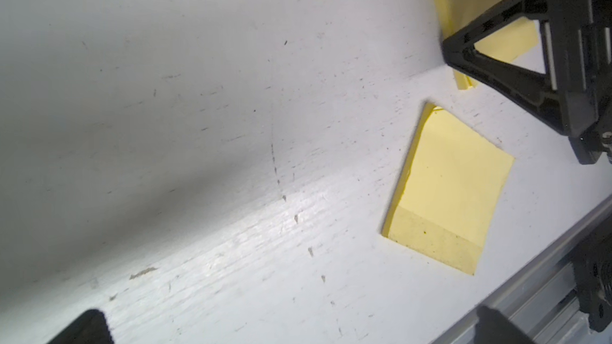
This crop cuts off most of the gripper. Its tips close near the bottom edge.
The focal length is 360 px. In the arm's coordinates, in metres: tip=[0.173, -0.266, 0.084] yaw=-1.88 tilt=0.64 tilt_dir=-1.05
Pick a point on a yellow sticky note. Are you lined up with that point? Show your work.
Yellow sticky note: pixel (457, 169)
Going straight down, the gripper lands at: (226, 241)
Offset right in the image ≈ 0.141 m
Offset up in the image ≈ 0.023 m
Image right, in the arm's axes = (cos(yaw), sin(yaw)) = (cos(-1.88), sin(-1.88)) = (-0.304, -0.953)
Image up, in the arm's axes = (-sin(yaw), cos(yaw)) = (0.953, -0.304)
Move = offset right × image right + offset up × image up = 0.141 × (-0.304, -0.953) + 0.023 × (0.953, -0.304) = (-0.021, -0.141) m
Target = tip + move = (0.173, -0.266) + (-0.021, -0.141) = (0.152, -0.407) m
Length of the move = √((-0.021)² + (-0.141)²) = 0.143 m
Lined up (within 0.02 m)? 0.143 ≥ 0.02, so no
